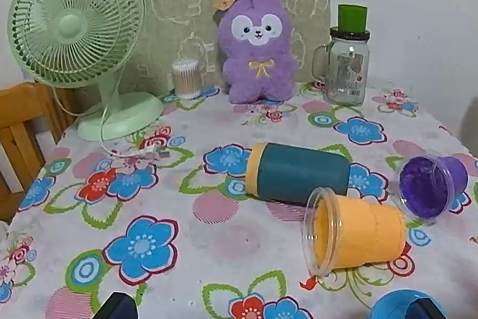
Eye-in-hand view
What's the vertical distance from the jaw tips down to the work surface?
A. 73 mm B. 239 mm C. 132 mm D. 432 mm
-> C
